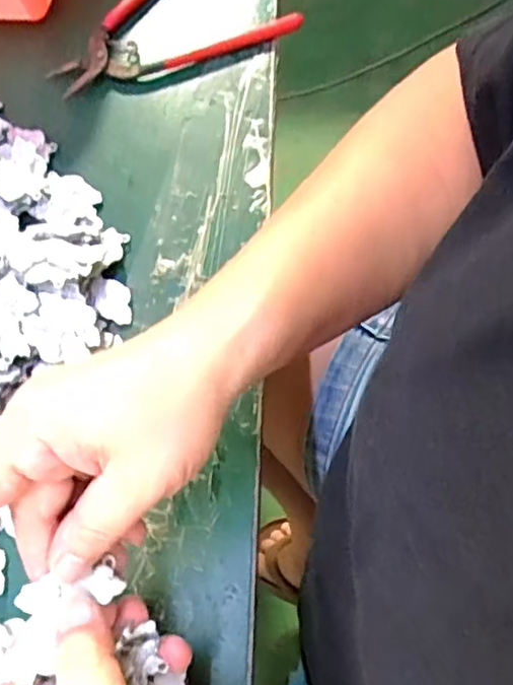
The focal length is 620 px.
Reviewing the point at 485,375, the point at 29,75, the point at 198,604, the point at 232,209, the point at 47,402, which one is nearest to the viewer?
the point at 485,375

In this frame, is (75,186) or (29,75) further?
(29,75)

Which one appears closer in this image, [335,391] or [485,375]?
[485,375]

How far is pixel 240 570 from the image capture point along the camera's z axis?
0.976 feet

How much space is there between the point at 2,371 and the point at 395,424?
0.22 metres

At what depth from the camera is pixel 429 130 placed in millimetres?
290

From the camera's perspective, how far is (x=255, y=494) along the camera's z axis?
12.31 inches

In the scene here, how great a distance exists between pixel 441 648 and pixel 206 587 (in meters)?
0.15

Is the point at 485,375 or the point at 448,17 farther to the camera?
the point at 448,17

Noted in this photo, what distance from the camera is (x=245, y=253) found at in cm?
27.6

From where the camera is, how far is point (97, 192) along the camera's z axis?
395 mm

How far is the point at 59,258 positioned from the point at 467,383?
0.24 m

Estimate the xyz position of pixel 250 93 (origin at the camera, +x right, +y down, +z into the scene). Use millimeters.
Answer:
(-3, -158, 420)

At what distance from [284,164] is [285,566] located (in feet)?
3.07

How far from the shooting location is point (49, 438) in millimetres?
215

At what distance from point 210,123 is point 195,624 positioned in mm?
302

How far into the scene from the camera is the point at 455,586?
0.17 metres

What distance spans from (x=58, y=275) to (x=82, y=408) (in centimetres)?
14.0

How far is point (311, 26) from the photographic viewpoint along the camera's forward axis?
1.59 metres

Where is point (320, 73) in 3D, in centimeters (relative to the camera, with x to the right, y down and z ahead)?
(17.1, -69.3, 170.6)

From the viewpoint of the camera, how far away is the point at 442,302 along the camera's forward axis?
22.1 centimetres

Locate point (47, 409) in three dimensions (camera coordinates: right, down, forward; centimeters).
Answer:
(-7.2, 2.4, 21.5)

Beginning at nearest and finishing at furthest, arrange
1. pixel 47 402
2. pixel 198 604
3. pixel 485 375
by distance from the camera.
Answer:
pixel 485 375, pixel 47 402, pixel 198 604
